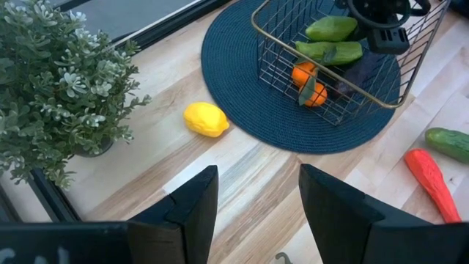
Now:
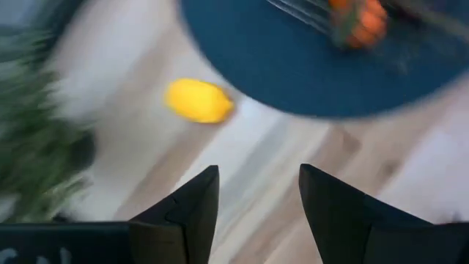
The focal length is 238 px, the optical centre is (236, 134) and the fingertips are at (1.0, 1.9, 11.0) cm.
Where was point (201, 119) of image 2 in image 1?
[208, 129]
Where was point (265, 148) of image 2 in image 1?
[244, 162]
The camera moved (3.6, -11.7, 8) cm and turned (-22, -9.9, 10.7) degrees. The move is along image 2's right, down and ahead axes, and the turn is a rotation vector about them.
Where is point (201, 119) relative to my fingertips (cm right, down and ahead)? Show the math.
Match in image 1: (208, 129)
Lens distortion: small
With the camera's turn undone = (208, 129) rotated by (22, 9.9, -10.7) degrees = (239, 35)
Shift in y = 35 − 119 = -84 px
Pixels from centre = 35 − 134 = -99 px
Depth = (focal length × move down − pixels from centre × move ahead) ÷ shift = (238 × (-11.7) − (-99) × 8) ÷ (-84) = (-2784.6 − (-792)) ÷ (-84) = -1992.6 ÷ (-84) = 23.7 cm
Right of the camera = (x − centre x) × depth ÷ focal length = (201 − 236) × 23.7 ÷ 238 = -3.5 cm
Down from the camera = (y − centre y) × depth ÷ focal length = (119 − 134) × 23.7 ÷ 238 = -1.5 cm
Offset = (right, down, depth) − fingertips = (-3.5, -1.5, 23.7) − (1.0, 1.9, 11.0) = (-4.5, -3.4, 12.7) cm
Between the fingers? no
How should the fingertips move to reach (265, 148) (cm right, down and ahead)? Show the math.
Match in image 1: (244, 162)
Lens distortion: small
With the camera's turn undone = (244, 162) rotated by (22, 9.9, -10.7) degrees = (283, 63)
Shift in y = 63 − 148 = -85 px
Pixels from centre = 63 − 134 = -71 px
Depth = (focal length × move down − pixels from centre × move ahead) ÷ shift = (238 × (-11.7) − (-71) × 8) ÷ (-85) = (-2784.6 − (-568)) ÷ (-85) = -2216.6 ÷ (-85) = 26.1 cm
Right of the camera = (x − centre x) × depth ÷ focal length = (265 − 236) × 26.1 ÷ 238 = 3.2 cm
Down from the camera = (y − centre y) × depth ÷ focal length = (148 − 134) × 26.1 ÷ 238 = 1.5 cm
Offset = (right, down, depth) − fingertips = (3.2, 1.5, 26.1) − (1.0, 1.9, 11.0) = (2.2, -0.4, 15.1) cm
Between the fingers? no
